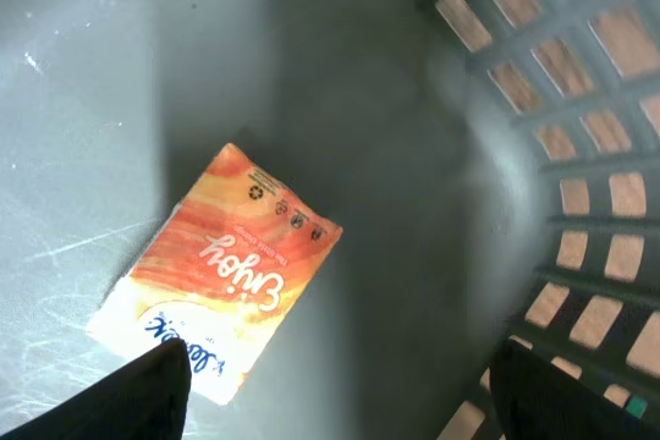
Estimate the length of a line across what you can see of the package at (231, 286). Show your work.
True size ≈ 5.3 cm
Opposite edges: (156, 236), (281, 320)
Size in the image = √((281 - 156)² + (320 - 236)²) = 151 px
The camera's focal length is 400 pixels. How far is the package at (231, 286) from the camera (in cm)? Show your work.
Distance = focal length × true size / size in the image = 400 × 5.3 / 151 = 14.0 cm
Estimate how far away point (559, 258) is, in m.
0.18
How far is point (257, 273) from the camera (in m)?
0.14
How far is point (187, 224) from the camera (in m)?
0.14
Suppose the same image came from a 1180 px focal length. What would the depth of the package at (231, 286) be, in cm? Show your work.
Distance = focal length × true size / size in the image = 1180 × 5.3 / 151 = 41.4 cm
